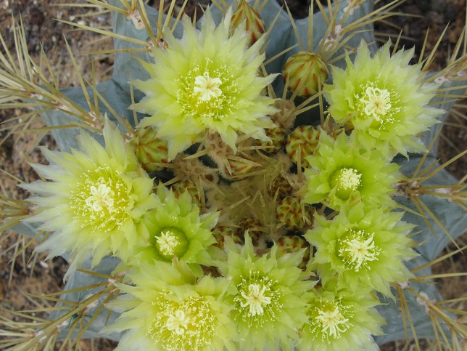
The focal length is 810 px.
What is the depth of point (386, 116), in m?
0.272
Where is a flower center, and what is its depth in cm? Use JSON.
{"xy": [101, 200], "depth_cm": 25.9}
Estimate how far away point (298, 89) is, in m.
0.292
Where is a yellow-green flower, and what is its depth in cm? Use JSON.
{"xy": [206, 86], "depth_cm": 25.4}
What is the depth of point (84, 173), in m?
0.269
